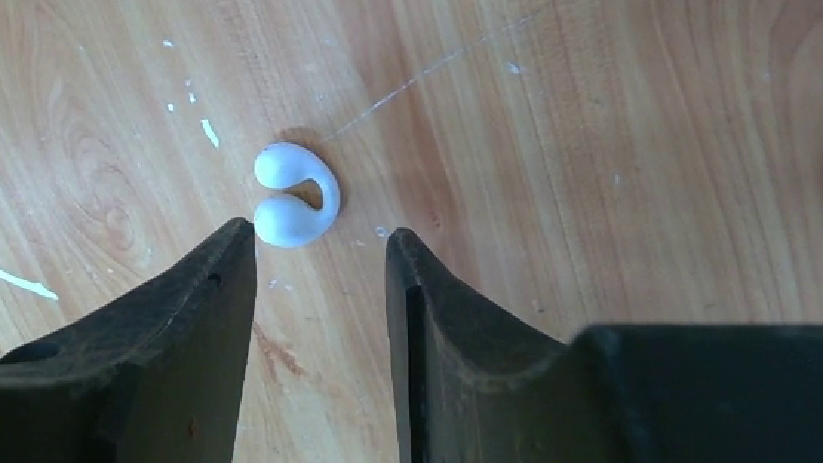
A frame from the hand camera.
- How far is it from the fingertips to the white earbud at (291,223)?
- The white earbud at (291,223) is 25 mm away.
